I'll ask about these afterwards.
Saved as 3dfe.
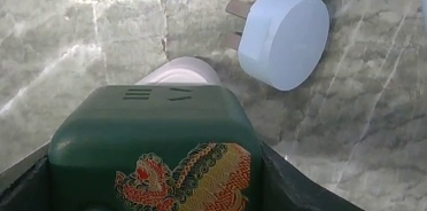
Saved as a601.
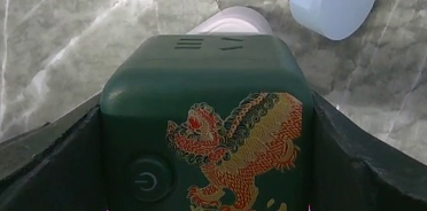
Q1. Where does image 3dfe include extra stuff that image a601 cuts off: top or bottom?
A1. top

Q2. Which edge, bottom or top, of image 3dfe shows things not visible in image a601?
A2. top

